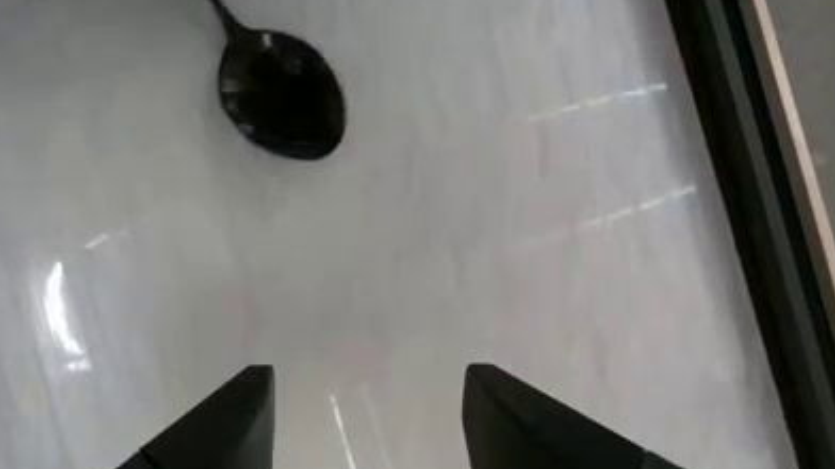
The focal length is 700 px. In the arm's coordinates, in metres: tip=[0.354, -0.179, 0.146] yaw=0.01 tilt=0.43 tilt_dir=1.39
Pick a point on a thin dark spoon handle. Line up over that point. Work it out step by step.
Thin dark spoon handle: at (231, 24)
Spot straight below the gripper: (316, 364)
Offset right in the image ≈ -0.032 m
Offset up in the image ≈ 0.120 m
Image right, in the arm's axes = (cos(yaw), sin(yaw)) = (cos(0.01), sin(0.01)) = (1.000, 0.010)
Image up, in the arm's axes = (-sin(yaw), cos(yaw)) = (-0.010, 1.000)
Move = offset right × image right + offset up × image up = -0.032 × (1.000, 0.010) + 0.120 × (-0.010, 1.000) = (-0.033, 0.120) m
Goal = tip + move = (0.354, -0.179) + (-0.033, 0.120) = (0.321, -0.059) m
Length of the move = √((-0.033)² + 0.120²) = 0.124 m
Lined up before moving (within 0.02 m)? 0.124 ≥ 0.02, so no
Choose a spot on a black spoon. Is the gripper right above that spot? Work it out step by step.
Black spoon: at (284, 105)
Spot straight below the gripper: (316, 364)
Offset right in the image ≈ -0.013 m
Offset up in the image ≈ 0.089 m
Image right, in the arm's axes = (cos(yaw), sin(yaw)) = (cos(0.01), sin(0.01)) = (1.000, 0.010)
Image up, in the arm's axes = (-sin(yaw), cos(yaw)) = (-0.010, 1.000)
Move = offset right × image right + offset up × image up = -0.013 × (1.000, 0.010) + 0.089 × (-0.010, 1.000) = (-0.014, 0.089) m
Goal = tip + move = (0.354, -0.179) + (-0.014, 0.089) = (0.340, -0.090) m
Length of the move = √((-0.014)² + 0.089²) = 0.090 m
Lined up (within 0.02 m)? 0.090 ≥ 0.02, so no
